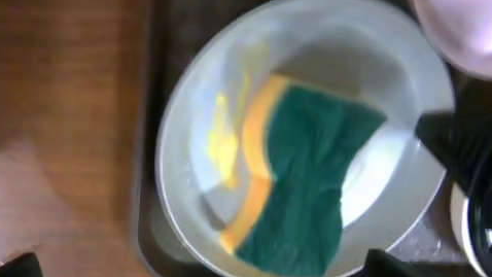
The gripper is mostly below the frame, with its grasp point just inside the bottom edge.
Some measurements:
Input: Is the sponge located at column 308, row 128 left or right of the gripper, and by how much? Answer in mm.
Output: right by 56 mm
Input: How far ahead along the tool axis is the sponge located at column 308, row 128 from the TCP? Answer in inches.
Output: about 3.7 in
